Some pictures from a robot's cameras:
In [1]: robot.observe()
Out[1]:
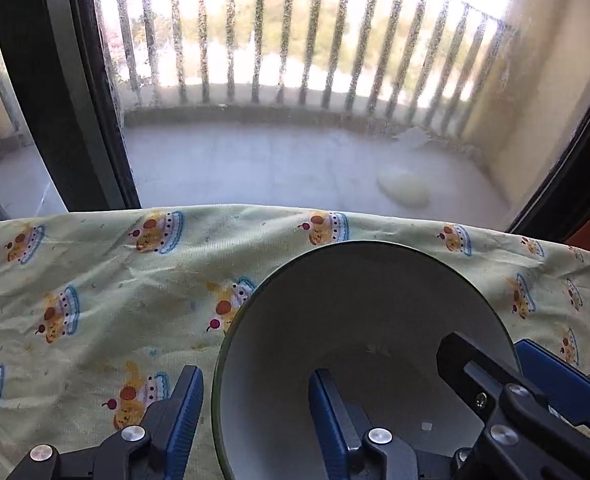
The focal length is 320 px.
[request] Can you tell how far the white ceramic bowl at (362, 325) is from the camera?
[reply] The white ceramic bowl at (362, 325) sits about 13.0 centimeters away.
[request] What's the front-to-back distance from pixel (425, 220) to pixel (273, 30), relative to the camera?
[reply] Estimated 6.1 centimeters.
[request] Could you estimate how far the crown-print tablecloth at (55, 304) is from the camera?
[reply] Roughly 15.3 centimeters.
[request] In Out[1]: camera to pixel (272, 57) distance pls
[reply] Maybe 33.5 centimeters.
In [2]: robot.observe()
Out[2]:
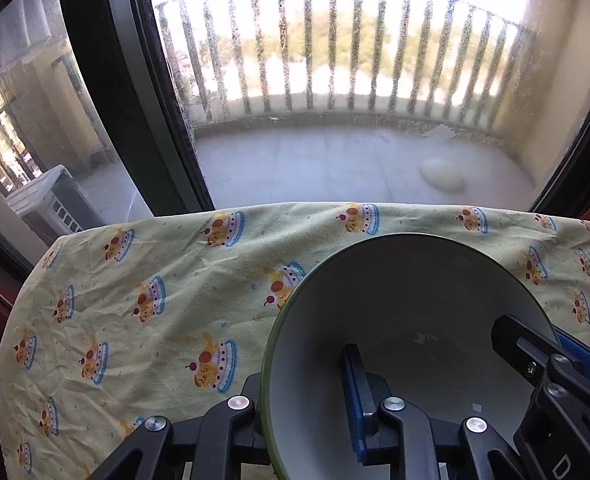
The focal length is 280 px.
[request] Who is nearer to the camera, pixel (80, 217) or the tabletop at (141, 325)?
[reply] Looks like the tabletop at (141, 325).
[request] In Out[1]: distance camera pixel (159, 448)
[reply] Roughly 6.0 centimeters from the viewpoint.
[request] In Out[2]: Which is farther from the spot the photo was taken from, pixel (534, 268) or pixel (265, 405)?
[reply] Pixel (534, 268) is more distant.
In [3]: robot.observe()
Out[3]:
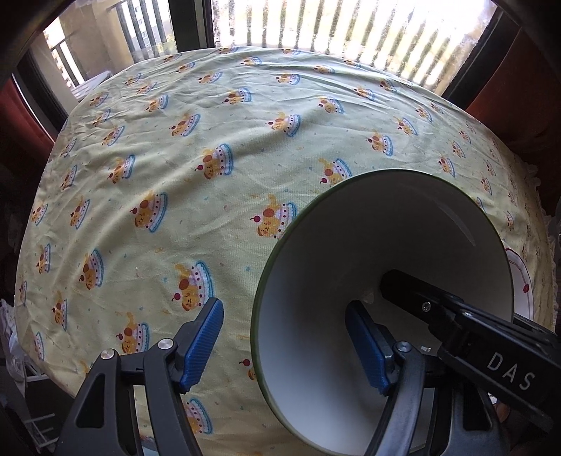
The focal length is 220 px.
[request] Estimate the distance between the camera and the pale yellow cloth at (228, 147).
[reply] I'd estimate 19.0 centimeters.
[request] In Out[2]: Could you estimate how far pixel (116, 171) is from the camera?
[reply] Somewhere near 161.3 centimeters.
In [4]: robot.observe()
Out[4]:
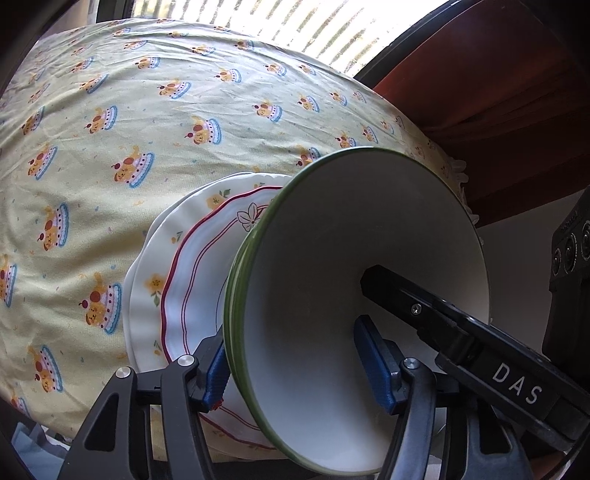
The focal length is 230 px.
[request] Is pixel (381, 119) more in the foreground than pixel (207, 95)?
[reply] No.
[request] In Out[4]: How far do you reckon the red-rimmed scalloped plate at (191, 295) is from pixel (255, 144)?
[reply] Around 16.4 centimeters.
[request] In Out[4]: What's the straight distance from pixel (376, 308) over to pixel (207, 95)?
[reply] Roughly 26.1 centimeters.
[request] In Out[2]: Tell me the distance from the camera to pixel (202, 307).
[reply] Roughly 19.0 centimeters.
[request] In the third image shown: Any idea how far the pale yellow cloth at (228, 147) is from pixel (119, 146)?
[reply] I'd say 15.0 centimeters.
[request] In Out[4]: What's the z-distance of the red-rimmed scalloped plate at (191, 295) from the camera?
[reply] 10.9 centimeters or so.
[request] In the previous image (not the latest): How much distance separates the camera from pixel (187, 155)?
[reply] That's 18.7 centimeters.
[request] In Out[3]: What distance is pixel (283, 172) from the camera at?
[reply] It's about 19.2 centimeters away.
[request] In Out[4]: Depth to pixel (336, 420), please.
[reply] I'd say 8.9 centimeters.
